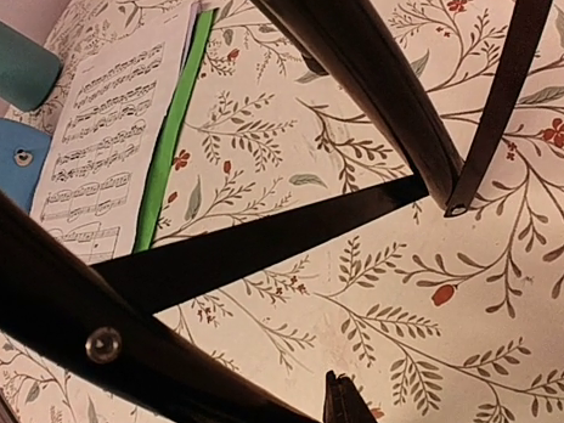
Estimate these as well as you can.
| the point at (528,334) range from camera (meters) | 0.145 |
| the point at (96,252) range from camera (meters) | 0.305 |
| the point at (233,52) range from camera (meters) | 0.309 |
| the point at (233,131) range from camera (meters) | 0.274 |
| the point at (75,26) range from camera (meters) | 0.576 |
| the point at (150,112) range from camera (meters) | 0.335 |
